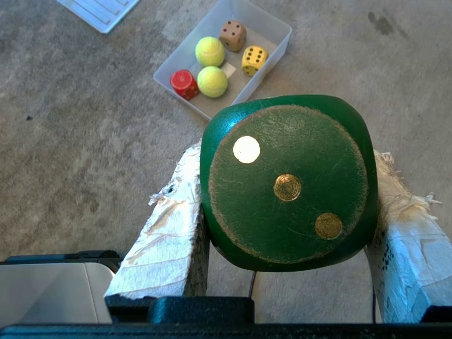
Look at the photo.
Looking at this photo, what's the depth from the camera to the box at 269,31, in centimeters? 67.9 centimeters.
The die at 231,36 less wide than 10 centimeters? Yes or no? Yes.
